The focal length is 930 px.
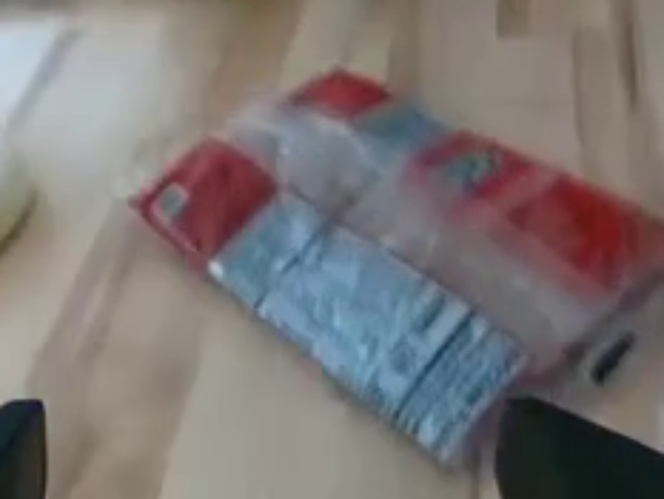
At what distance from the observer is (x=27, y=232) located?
1.167 ft

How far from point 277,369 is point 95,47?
24.0 centimetres

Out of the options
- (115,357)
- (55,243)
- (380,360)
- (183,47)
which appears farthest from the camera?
(183,47)

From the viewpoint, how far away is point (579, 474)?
0.09 metres

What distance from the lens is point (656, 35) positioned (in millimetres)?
376

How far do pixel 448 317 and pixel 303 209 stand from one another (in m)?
0.07

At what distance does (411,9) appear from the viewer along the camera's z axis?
1.382 feet

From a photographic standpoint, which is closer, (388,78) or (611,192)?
(611,192)

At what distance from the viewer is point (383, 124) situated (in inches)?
12.99

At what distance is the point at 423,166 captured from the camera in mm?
311

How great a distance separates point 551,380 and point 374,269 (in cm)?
6.0

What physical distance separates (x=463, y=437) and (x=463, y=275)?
0.05 meters

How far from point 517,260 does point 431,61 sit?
0.14 m

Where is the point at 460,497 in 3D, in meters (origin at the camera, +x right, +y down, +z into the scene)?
(0.032, 0.064, 0.245)

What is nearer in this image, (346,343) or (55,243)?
(346,343)

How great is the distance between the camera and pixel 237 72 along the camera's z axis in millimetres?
411

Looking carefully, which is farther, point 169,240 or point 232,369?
point 169,240

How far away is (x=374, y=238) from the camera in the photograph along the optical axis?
293mm

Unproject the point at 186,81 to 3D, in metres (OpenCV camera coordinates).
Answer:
(-0.067, -0.076, 0.415)

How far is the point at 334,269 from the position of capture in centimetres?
29.1

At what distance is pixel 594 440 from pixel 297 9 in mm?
370

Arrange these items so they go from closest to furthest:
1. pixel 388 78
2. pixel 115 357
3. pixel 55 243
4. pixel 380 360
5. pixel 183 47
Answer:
pixel 380 360
pixel 115 357
pixel 55 243
pixel 388 78
pixel 183 47

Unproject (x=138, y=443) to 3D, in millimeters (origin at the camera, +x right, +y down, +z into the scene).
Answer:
(-59, 59, 273)
